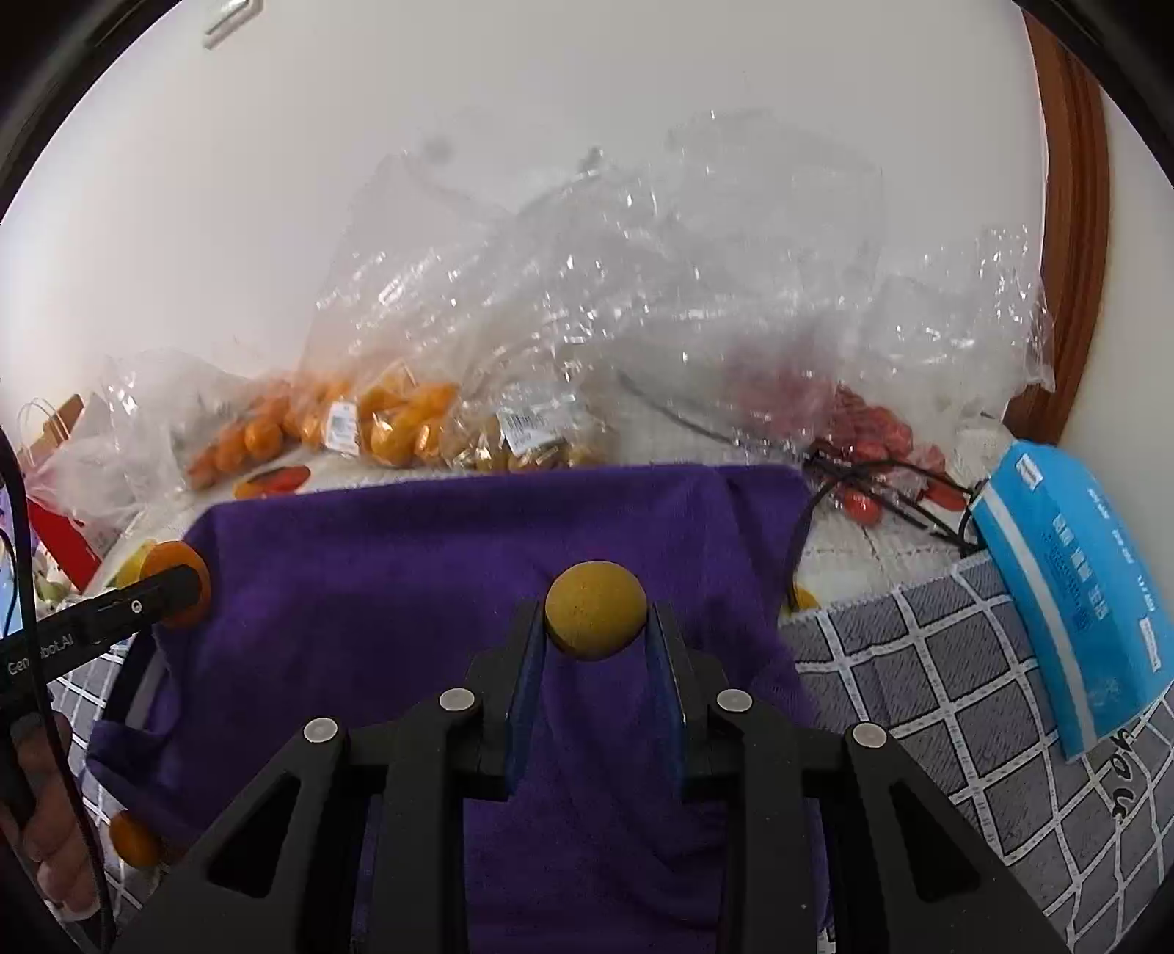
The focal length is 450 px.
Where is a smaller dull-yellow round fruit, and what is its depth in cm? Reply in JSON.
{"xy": [595, 621], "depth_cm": 10.9}
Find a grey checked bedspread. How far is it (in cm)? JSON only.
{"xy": [954, 698], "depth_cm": 13.3}
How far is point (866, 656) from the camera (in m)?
0.163
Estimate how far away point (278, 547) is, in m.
0.230
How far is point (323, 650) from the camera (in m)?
0.185
